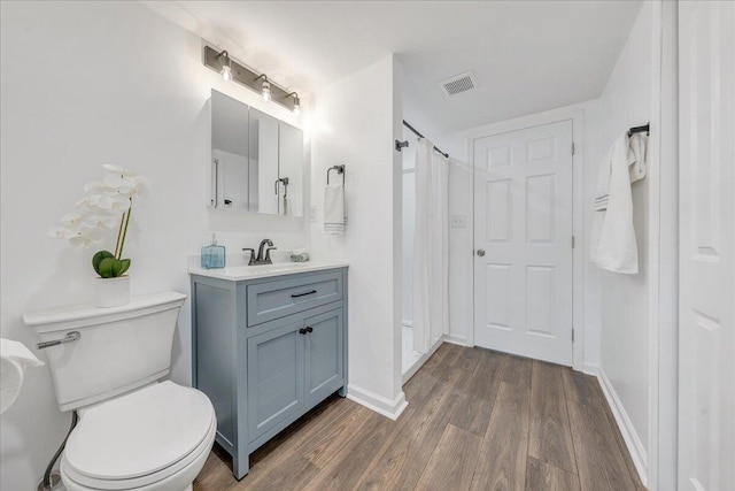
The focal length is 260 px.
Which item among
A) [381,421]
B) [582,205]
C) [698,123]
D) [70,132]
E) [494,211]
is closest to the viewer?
[698,123]

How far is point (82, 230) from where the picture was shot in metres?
1.00

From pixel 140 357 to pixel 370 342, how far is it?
1.15 metres

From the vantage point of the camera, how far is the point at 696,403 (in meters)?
0.90

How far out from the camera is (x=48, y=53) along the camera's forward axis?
1034mm

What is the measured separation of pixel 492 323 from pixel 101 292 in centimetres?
273

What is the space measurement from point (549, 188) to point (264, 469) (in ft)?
8.95

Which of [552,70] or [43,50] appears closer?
[43,50]

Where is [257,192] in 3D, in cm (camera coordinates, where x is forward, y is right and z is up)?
(173, -72, 35)

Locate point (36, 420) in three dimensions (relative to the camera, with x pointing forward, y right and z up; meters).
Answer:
(1.00, -1.26, -0.67)

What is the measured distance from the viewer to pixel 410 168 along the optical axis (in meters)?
2.97

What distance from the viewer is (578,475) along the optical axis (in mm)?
1175

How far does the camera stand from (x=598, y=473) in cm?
118

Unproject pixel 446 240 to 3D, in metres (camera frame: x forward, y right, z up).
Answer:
(2.54, 0.76, 0.04)

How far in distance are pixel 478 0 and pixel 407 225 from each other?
6.72 ft

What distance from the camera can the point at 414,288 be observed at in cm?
214

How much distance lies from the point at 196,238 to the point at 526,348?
271 cm

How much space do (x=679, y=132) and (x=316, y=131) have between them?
1913 millimetres

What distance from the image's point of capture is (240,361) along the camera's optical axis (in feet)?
3.82

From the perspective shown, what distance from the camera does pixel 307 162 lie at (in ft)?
6.66

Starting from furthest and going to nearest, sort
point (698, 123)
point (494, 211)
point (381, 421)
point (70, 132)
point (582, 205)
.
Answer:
1. point (494, 211)
2. point (582, 205)
3. point (381, 421)
4. point (70, 132)
5. point (698, 123)

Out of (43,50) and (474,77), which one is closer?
(43,50)

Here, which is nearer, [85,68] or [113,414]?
[113,414]
